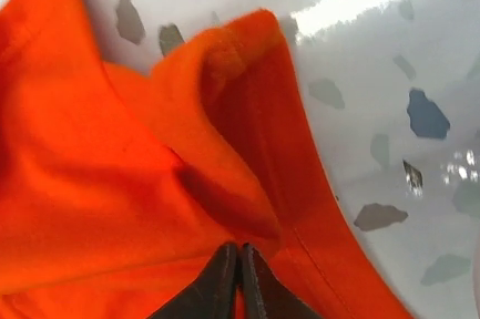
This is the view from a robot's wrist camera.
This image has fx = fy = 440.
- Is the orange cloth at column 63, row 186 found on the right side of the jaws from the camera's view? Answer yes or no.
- No
